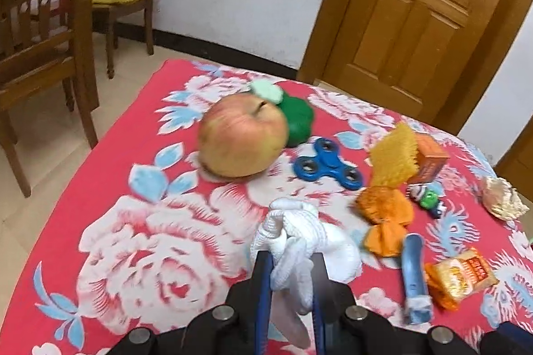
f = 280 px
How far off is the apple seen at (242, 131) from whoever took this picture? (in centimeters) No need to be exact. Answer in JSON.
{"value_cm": 20}
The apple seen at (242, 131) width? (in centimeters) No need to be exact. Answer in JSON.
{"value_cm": 7}
